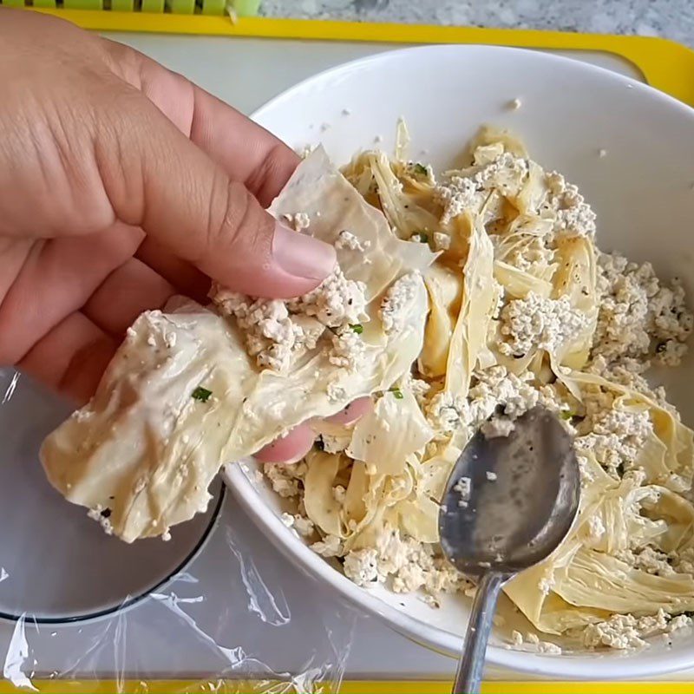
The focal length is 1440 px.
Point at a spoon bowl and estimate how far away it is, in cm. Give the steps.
Pixel: (510, 497)
Opposite edges: (463, 572), (559, 421)
Apparent size = √((559 − 463)² + (572 − 421)²) = 179 px
True size ≈ 5.2 cm
Depth = focal length × true size ÷ apparent size = 1440 × 5.2 ÷ 179 = 41.8 cm
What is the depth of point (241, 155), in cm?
44.1
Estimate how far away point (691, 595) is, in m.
0.428
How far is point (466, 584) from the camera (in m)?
0.429
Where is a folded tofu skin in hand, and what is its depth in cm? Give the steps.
Pixel: (238, 370)
Opposite edges: (68, 499), (405, 242)
Apparent size = √((405 − 68)² + (499 − 242)²) = 424 px
True size ≈ 11.3 cm
Depth = focal length × true size ÷ apparent size = 1440 × 11.3 ÷ 424 = 38.4 cm
